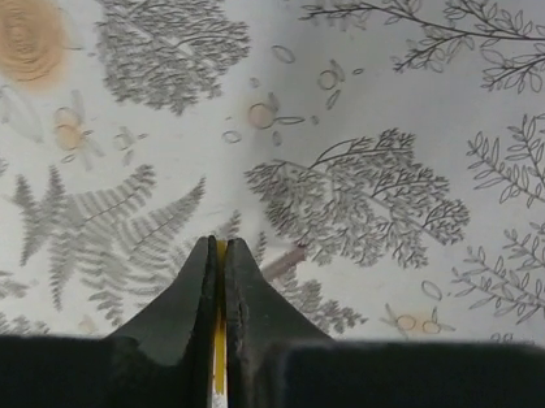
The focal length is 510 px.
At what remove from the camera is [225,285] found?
10.8 centimetres

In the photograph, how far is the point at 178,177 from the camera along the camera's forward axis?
0.193 metres

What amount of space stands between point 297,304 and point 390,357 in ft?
0.575

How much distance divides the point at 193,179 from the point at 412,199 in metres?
0.079

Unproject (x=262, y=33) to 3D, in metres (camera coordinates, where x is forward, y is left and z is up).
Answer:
(0.162, 0.004, 0.055)

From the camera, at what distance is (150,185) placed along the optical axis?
198mm

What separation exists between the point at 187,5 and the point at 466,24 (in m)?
0.086

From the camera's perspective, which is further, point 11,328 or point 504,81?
point 11,328

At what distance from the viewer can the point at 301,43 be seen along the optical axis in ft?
0.529

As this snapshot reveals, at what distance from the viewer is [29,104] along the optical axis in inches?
7.64

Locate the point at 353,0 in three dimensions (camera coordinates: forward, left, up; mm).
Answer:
(152, -24, 61)

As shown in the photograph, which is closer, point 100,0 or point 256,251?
point 100,0

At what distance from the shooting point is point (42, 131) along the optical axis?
0.198 metres

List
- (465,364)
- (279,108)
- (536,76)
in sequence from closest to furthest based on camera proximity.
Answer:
(465,364)
(536,76)
(279,108)

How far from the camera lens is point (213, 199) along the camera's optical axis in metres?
0.194

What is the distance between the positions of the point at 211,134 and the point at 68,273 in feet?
0.343

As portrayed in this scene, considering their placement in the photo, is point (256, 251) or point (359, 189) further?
point (256, 251)

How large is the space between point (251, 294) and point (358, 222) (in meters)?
0.093

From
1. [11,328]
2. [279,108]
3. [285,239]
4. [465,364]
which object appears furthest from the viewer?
[11,328]

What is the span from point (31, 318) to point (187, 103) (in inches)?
5.93

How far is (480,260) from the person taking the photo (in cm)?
18.1

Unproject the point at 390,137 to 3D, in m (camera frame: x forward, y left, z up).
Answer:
(0.169, -0.038, 0.022)

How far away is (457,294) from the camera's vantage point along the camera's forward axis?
0.620 ft
